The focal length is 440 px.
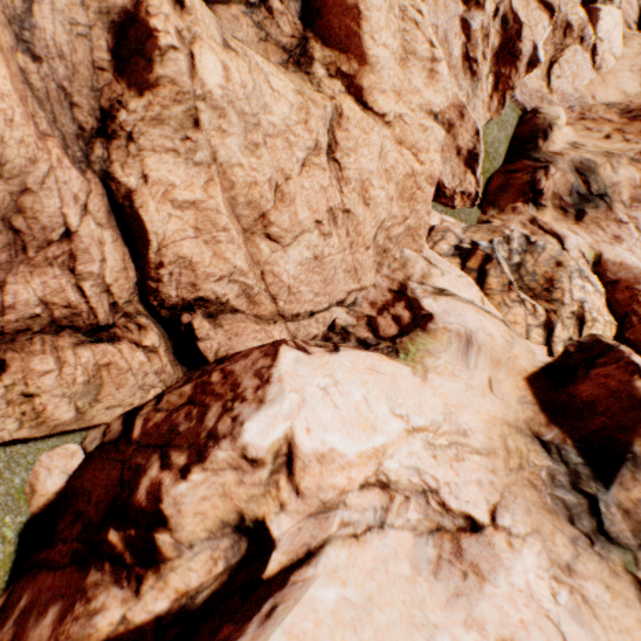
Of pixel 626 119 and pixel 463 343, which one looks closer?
pixel 463 343

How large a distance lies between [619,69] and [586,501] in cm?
1551

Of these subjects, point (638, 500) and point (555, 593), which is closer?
point (555, 593)

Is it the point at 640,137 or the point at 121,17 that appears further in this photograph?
the point at 640,137

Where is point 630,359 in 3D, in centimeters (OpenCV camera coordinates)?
(566, 71, 761)

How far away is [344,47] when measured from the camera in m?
7.81

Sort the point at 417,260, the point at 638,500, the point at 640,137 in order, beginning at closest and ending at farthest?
the point at 638,500, the point at 417,260, the point at 640,137

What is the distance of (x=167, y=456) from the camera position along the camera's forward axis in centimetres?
543

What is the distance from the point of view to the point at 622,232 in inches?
423

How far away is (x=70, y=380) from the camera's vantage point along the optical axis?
6.38 m

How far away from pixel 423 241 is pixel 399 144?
6.78ft

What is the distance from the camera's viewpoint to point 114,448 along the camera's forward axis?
637 cm

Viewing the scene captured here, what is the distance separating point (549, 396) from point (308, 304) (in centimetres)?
501

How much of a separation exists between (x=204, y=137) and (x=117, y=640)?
6509 millimetres

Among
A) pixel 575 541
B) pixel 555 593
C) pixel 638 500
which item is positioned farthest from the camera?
pixel 638 500

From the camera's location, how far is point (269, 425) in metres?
5.38

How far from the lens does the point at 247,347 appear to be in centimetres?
751

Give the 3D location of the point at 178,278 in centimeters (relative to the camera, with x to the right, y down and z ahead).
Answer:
(-221, -66, 709)

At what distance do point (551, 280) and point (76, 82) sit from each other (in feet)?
30.9

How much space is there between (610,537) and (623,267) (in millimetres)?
6628

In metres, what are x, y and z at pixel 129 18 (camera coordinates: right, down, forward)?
(-2.63, -4.20, 6.32)

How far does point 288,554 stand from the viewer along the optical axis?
505cm

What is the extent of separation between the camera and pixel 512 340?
854 cm
